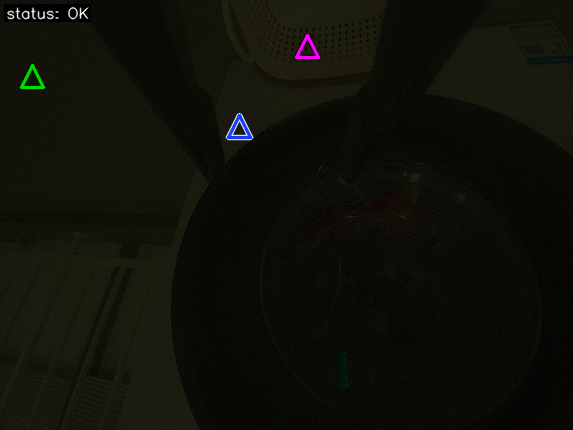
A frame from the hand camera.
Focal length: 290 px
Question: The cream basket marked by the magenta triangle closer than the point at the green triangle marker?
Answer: yes

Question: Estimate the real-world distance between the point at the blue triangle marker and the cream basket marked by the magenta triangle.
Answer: 20.8 cm

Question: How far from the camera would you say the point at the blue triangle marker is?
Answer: 51.7 cm

